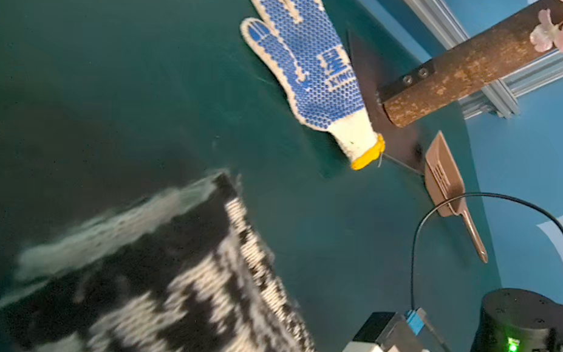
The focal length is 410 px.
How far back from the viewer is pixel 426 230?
46.1cm

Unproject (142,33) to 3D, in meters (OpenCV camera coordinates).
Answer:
(-0.077, -0.079, 0.272)

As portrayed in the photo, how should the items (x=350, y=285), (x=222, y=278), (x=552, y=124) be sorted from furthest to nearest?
(x=552, y=124) > (x=350, y=285) > (x=222, y=278)

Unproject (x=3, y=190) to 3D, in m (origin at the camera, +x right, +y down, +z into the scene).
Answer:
(-0.110, 0.006, 0.204)

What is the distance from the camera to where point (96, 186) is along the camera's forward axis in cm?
22.9

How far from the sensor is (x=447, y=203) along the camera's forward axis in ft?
1.651

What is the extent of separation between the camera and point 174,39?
0.287 m

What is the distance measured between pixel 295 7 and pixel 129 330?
0.279 meters

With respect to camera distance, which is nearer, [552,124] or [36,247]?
[36,247]

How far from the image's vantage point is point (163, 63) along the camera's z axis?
0.907 ft

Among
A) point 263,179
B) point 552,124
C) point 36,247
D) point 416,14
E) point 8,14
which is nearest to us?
point 36,247

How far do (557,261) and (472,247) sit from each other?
194 mm

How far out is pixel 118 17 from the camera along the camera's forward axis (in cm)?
26.4

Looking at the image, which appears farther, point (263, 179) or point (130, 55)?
point (263, 179)

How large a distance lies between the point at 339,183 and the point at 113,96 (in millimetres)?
187

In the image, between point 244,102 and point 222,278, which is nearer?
point 222,278

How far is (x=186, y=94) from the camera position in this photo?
0.921 feet

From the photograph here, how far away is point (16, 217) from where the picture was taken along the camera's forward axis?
204mm

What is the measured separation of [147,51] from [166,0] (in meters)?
0.042

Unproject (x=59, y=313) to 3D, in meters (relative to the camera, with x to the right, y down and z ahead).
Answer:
(-0.074, 0.045, 0.168)

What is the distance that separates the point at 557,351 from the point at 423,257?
21.2 cm

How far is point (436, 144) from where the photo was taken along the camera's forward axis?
0.528m

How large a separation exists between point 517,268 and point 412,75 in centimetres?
43.0
